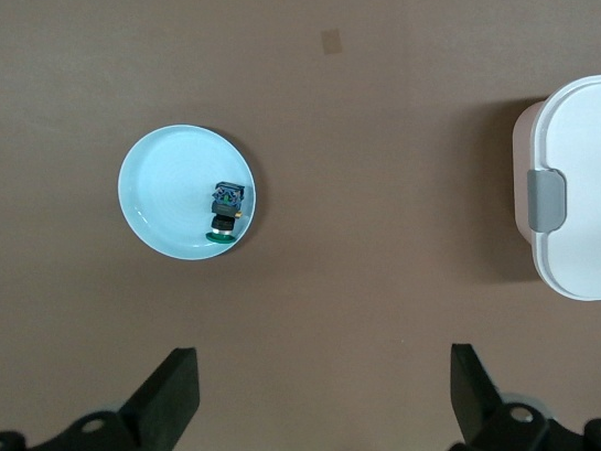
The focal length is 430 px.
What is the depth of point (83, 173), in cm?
58.3
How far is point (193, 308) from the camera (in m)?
0.621
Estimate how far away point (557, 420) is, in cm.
65.4
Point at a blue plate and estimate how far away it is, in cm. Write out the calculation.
Location: (175, 164)
Endpoints: (118, 192), (254, 192)
Span in pixels = 254 − 118 = 136 px
Physical span ≈ 18.2 cm
Depth = focal length × physical span ÷ span in pixels = 430 × 18.2 ÷ 136 = 57.5 cm
